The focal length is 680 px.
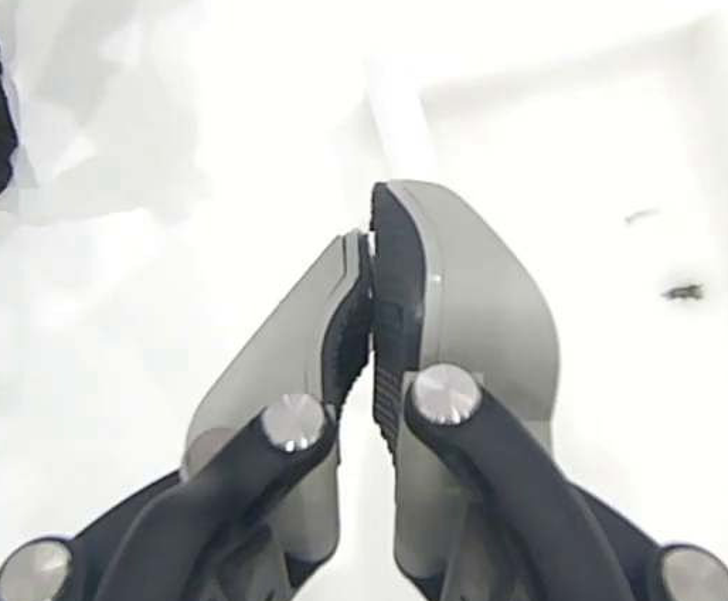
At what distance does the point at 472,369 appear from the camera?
97 mm

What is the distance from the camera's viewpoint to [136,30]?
0.31 metres

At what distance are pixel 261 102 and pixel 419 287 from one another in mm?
234

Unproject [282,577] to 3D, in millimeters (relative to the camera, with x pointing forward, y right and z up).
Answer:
(89, -11, -35)

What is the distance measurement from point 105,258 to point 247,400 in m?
0.24

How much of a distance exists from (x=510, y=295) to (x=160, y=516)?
0.05 meters

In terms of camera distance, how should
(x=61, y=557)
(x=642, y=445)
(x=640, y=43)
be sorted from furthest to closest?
(x=642, y=445)
(x=640, y=43)
(x=61, y=557)

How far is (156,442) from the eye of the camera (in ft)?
1.02

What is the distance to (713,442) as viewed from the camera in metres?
0.28

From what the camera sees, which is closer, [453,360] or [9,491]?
[453,360]

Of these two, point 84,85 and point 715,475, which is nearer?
point 715,475

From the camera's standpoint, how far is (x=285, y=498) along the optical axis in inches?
3.27

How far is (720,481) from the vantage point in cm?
27.9

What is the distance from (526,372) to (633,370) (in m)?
0.21

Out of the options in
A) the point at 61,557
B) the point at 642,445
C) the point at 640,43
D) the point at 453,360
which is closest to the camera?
the point at 61,557

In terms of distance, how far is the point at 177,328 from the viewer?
311mm

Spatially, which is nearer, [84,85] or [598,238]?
[598,238]

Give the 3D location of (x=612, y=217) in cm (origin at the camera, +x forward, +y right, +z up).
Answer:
(28.5, 10.5, 3.5)

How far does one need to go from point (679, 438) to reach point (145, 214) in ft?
0.83

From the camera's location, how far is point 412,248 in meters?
0.10

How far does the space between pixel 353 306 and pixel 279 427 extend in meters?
0.03

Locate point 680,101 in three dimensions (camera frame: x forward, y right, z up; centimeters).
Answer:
(28.1, 13.6, 8.6)

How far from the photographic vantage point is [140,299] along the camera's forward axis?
312mm
